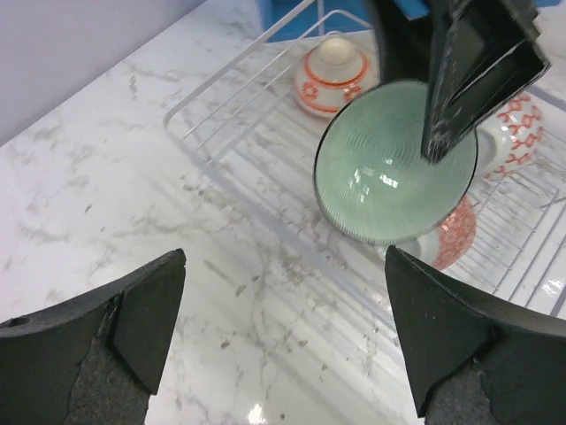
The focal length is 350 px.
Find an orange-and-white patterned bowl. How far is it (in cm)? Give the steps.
Location: (334, 71)
Edges: (298, 100), (363, 53)
Size in the image = √((363 - 298)² + (100 - 53)²) = 80 px
Actual size ≈ 10.2 cm
Distance from the camera = focal length · actual size / size in the image = 350 · 10.2 / 80 = 44.6 cm
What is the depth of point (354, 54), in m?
0.44
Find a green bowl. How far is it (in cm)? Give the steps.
Location: (380, 192)
Edges: (338, 113), (444, 217)
Size in the image = √((444 - 338)² + (217 - 113)²) = 148 px
Actual size ≈ 9.7 cm
Distance from the camera = focal length · actual size / size in the image = 350 · 9.7 / 148 = 22.9 cm
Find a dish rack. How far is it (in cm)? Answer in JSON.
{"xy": [254, 143], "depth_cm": 48.1}
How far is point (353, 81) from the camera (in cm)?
44.3
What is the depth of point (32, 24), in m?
0.43
